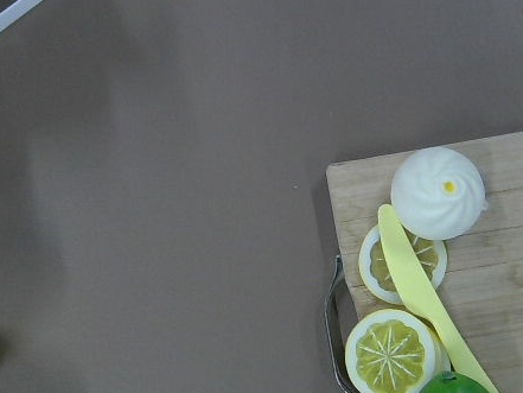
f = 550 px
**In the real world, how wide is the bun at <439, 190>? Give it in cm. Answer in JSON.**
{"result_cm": 5.8}

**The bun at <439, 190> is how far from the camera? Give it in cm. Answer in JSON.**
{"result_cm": 33.2}

